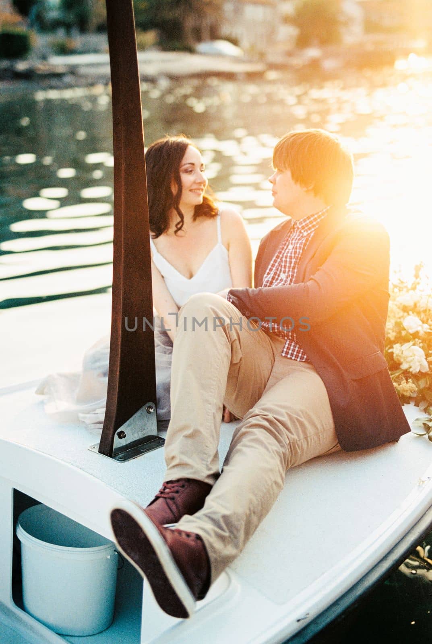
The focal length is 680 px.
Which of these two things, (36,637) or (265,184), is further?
(265,184)

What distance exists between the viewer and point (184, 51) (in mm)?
50969

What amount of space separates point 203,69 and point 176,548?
47997mm

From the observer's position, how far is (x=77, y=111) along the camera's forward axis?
2708cm

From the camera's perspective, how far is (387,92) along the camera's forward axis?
3584cm

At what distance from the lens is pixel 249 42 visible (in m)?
70.8

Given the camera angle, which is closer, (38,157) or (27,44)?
(38,157)

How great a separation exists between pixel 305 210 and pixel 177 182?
526 mm

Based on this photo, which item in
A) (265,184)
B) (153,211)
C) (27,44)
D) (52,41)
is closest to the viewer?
(153,211)

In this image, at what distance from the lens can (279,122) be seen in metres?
22.1

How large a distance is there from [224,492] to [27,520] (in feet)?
2.60

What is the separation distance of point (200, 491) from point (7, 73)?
37.2m

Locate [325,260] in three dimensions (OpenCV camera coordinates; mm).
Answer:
(321, -182, 2014)

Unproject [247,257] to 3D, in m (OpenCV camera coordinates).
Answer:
(0.12, -0.24, 2.55)

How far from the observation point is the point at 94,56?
44.1 meters

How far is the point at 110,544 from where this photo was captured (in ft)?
5.75

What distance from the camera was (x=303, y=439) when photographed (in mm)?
1793

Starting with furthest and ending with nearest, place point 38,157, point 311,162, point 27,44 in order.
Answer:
point 27,44 → point 38,157 → point 311,162

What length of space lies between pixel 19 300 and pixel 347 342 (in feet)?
15.6

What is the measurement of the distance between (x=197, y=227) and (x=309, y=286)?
758 mm

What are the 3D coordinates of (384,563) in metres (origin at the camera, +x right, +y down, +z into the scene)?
(0.39, 0.56, 1.59)

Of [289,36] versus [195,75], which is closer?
[195,75]

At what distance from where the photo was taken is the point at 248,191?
11961mm
